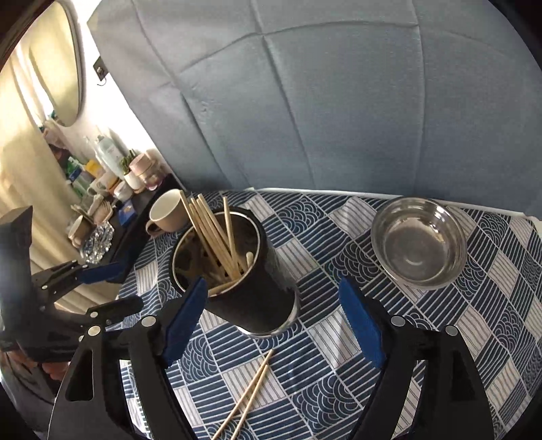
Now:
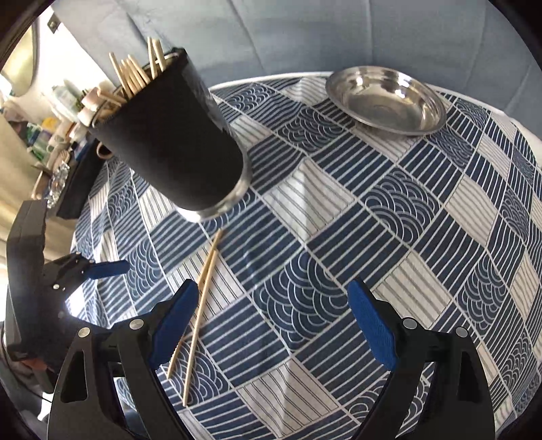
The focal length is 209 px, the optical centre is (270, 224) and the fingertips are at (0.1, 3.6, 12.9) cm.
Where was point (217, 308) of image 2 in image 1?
[264, 402]
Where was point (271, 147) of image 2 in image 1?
[318, 282]
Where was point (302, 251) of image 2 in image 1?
[331, 374]
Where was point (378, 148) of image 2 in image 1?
[404, 291]
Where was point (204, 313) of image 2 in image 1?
[252, 404]
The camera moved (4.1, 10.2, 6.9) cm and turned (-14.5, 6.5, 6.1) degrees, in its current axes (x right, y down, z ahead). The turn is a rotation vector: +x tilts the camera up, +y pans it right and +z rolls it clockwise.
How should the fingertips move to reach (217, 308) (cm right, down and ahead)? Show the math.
Same point in image 1: (264, 402)
Lens distortion: too large to triangulate
Depth by eye ≈ 19.4 cm
Right of the camera ≈ -5.3 cm
Down from the camera ≈ 8.5 cm
Offset = (right, down, depth) − fingertips = (-5.3, 8.5, 19.4) − (0.1, 3.6, 12.9) = (-5.4, 4.9, 6.5) cm
Between the fingers? no
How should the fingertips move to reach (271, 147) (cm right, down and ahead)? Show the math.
Same point in image 1: (318, 282)
Lens distortion: too large to triangulate
Depth by eye ≈ 25.5 cm
Right of the camera ≈ 0.2 cm
Down from the camera ≈ -9.9 cm
Offset = (right, down, depth) − fingertips = (0.2, -9.9, 25.5) − (0.1, 3.6, 12.9) = (0.1, -13.5, 12.6) cm
Between the fingers? no
